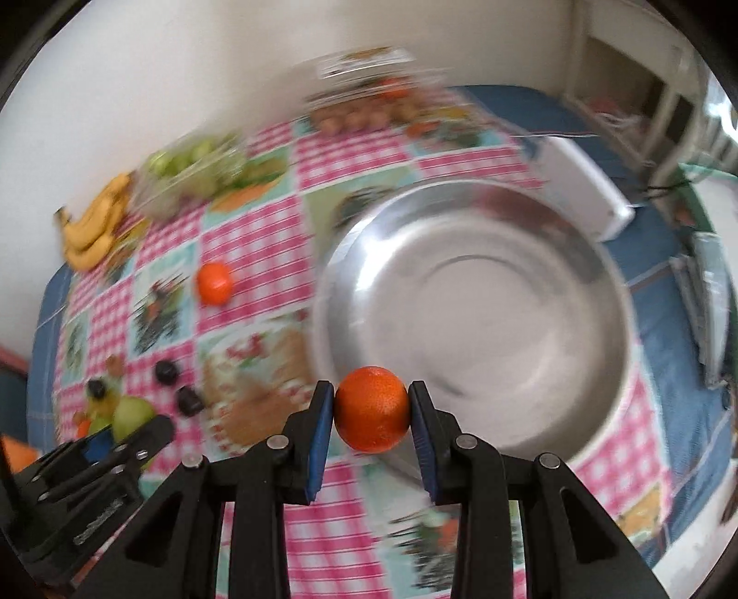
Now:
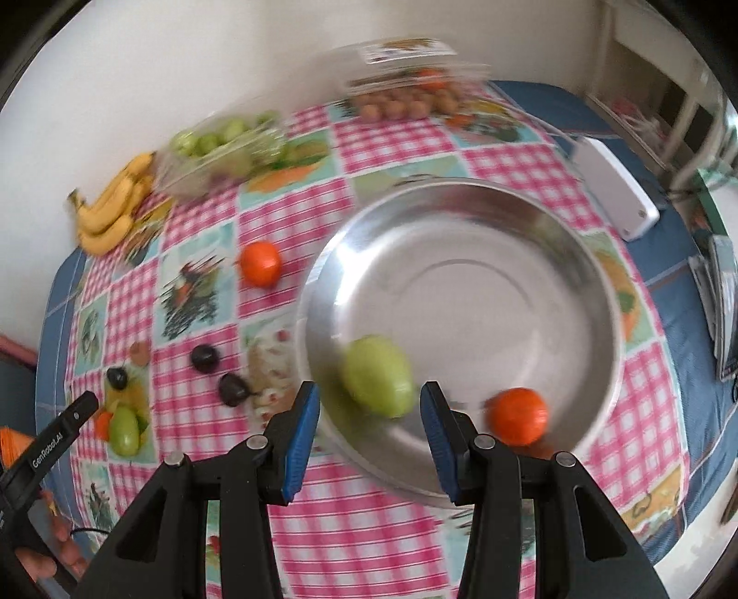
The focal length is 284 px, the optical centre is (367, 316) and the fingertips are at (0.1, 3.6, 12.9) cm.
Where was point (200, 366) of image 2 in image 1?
[163, 379]
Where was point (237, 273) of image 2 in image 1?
[197, 292]
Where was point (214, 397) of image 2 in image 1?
[173, 409]
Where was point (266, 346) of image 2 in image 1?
[218, 362]
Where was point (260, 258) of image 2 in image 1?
[212, 279]
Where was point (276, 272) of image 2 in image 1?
[228, 291]
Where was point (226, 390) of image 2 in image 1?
[185, 402]
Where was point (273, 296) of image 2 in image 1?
[227, 313]
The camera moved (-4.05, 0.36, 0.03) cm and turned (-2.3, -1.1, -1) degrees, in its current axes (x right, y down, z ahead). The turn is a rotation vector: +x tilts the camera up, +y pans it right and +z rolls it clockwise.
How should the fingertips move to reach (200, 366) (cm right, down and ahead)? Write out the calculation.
In image 1: (163, 379)
Lens distortion: too large to triangulate
Estimated depth ~ 20.1 cm
Right of the camera ~ -13.7 cm
Down from the camera ~ 4.1 cm
Offset = (right, down, depth) - fingertips = (-13.7, 4.1, 20.1) - (0.1, 3.6, 12.9) = (-13.8, 0.5, 7.2) cm
If I closed now, would that point be between the fingertips? no
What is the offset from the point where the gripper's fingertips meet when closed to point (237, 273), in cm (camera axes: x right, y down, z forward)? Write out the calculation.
In image 1: (197, 292)
Lens distortion: too large to triangulate
Estimated depth ~ 24.5 cm
Right of the camera ~ -12.2 cm
Down from the camera ~ -4.1 cm
Offset = (right, down, depth) - fingertips = (-12.2, -4.1, 24.5) - (0.1, 3.6, 12.9) = (-12.3, -7.7, 11.6) cm
If I closed now, would that point be between the fingertips? no
